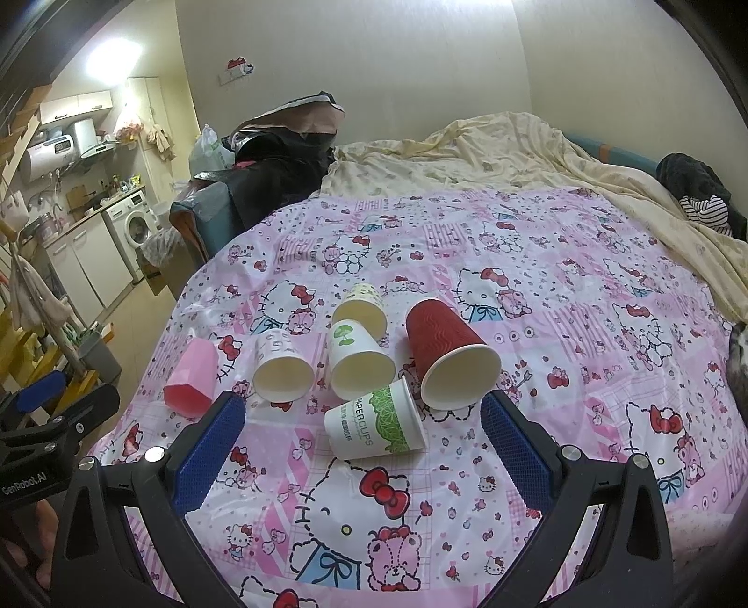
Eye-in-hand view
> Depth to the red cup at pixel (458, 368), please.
Approximately 26.0 cm.
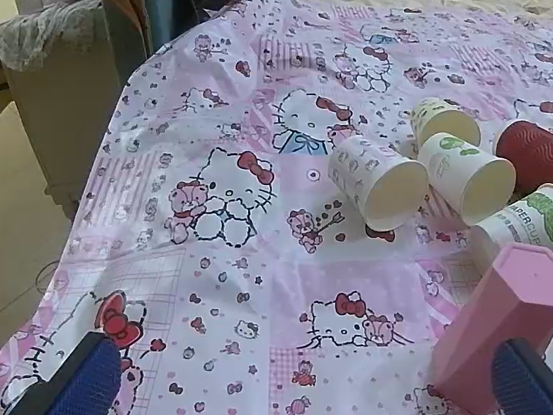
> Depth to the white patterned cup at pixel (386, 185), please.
Approximately 34.9 cm.
